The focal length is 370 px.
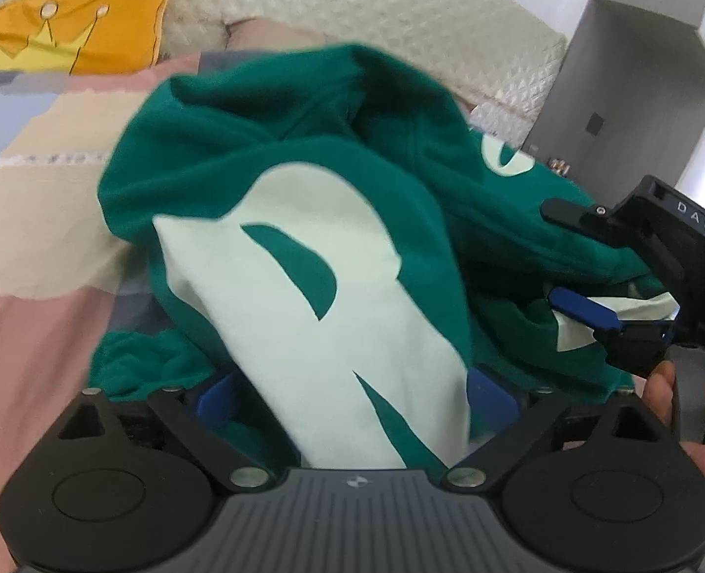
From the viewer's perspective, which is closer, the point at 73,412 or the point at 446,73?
the point at 73,412

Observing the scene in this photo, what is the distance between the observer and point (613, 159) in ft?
3.752

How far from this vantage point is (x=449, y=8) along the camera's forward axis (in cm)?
77.4

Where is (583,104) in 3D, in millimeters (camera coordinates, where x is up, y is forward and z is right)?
(677, 1059, 860)

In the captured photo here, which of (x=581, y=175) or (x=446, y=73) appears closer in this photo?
(x=446, y=73)

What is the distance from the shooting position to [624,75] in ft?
3.194

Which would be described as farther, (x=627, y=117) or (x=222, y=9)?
(x=627, y=117)

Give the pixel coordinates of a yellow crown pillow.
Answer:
(64, 26)

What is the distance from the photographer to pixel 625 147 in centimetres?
108.5

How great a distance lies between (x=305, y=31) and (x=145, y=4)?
40.2cm

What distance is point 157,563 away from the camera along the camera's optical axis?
36mm

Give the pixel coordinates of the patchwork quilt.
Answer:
[30, 218]

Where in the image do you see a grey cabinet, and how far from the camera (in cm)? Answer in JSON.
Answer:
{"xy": [629, 86], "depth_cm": 100.7}

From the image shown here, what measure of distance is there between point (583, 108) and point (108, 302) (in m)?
1.509

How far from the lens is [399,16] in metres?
0.777

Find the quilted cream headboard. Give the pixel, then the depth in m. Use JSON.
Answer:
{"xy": [408, 32], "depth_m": 0.809}

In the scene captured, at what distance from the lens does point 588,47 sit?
902 millimetres

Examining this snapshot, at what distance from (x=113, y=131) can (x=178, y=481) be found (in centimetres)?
48.8

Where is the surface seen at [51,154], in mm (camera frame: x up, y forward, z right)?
(153, 305, -355)

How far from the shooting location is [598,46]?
35.22 inches

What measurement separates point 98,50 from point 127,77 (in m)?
0.152

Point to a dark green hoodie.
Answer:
(309, 169)
